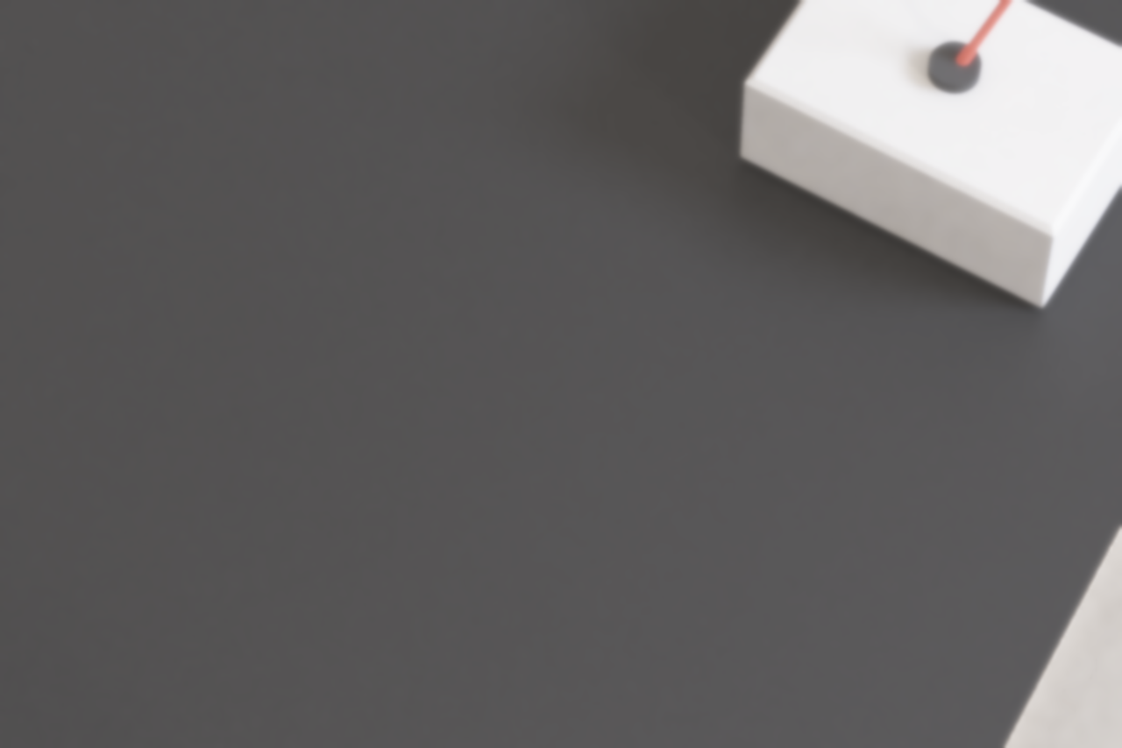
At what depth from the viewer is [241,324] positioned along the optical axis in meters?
1.304

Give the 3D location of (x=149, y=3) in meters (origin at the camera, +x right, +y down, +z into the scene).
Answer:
(-0.128, -0.116, 1.360)

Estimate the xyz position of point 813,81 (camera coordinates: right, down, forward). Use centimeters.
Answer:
(7.5, -8.7, 129.1)

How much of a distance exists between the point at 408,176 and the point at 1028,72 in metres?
0.191

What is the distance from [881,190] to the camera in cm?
129.9

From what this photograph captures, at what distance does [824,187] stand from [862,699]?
0.167 m

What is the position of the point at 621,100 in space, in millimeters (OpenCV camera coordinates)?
(19, -84, 1342)

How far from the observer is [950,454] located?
128.1 centimetres

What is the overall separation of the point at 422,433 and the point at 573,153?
0.351ft

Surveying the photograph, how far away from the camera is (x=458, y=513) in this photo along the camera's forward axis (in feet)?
4.174

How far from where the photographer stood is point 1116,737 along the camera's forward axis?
0.689 meters

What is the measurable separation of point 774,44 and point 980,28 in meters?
0.063

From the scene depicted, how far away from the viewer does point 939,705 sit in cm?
124.1

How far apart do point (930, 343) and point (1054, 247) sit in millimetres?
50

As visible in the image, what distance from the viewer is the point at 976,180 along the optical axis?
1274 millimetres

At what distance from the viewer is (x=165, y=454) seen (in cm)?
128.3

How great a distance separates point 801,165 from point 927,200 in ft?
0.147

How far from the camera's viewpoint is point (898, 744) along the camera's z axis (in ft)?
4.054
